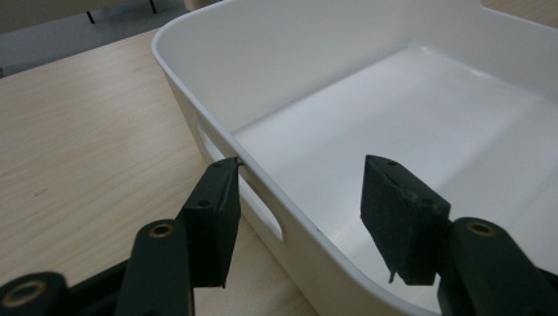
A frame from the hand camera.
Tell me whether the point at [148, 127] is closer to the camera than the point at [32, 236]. No
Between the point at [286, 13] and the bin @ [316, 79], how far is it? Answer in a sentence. The segment joining the bin @ [316, 79] and the point at [286, 13] has a length of 6.8 centimeters.
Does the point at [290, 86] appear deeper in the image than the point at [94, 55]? No
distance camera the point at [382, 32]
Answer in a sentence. Seen from the camera, the point at [382, 32] lies at a depth of 28.1 centimeters.
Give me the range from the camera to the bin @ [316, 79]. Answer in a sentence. The bin @ [316, 79] is at a depth of 26.0 centimeters.
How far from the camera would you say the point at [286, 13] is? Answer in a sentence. Relative to the camera, the point at [286, 13] sits at a depth of 20.8 centimeters.
